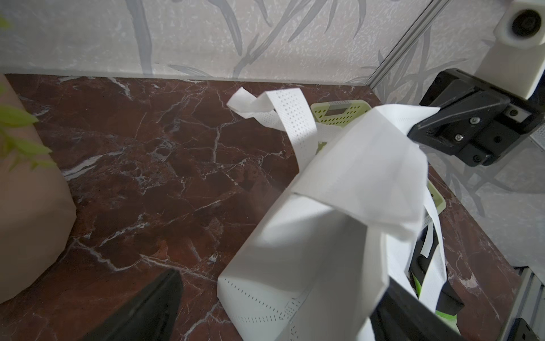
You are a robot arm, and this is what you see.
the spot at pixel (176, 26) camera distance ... 0.379 m.
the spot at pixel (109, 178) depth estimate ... 0.279 m.
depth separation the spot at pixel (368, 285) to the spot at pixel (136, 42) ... 0.293 m.
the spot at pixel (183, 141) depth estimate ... 0.352 m.
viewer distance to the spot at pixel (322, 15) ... 0.493 m.
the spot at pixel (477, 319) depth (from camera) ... 0.392 m.
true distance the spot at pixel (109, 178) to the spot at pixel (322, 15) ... 0.574 m.
